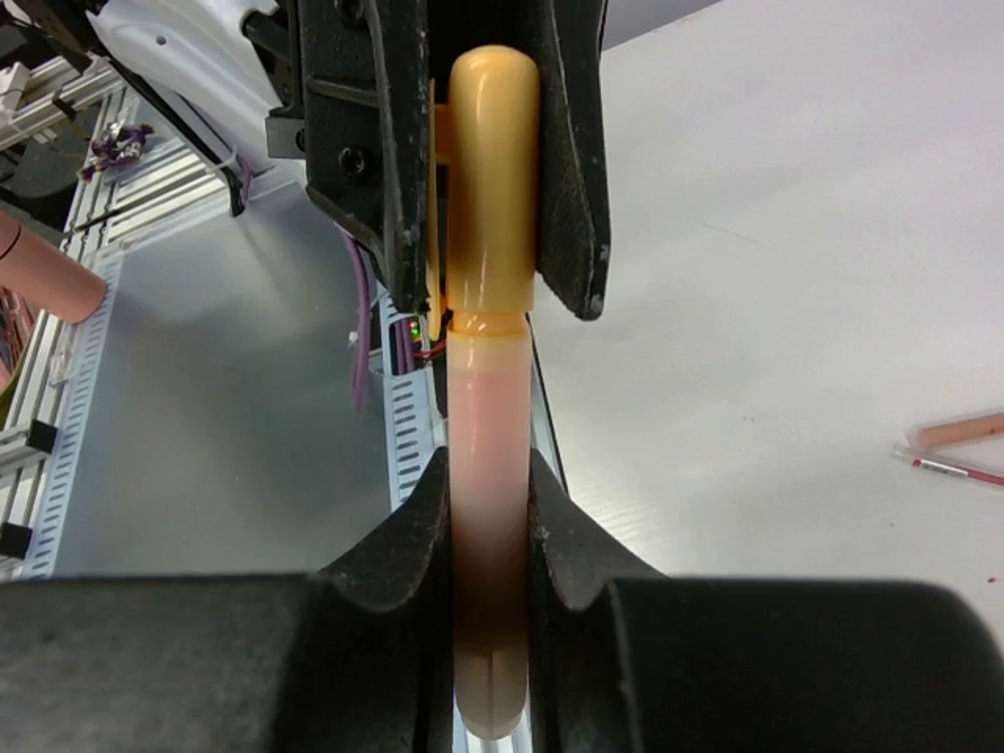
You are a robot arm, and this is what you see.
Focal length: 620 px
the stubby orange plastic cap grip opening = 1.3cm
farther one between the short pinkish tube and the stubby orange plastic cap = The short pinkish tube
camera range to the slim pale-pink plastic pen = 10.0cm
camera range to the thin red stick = 34.0cm
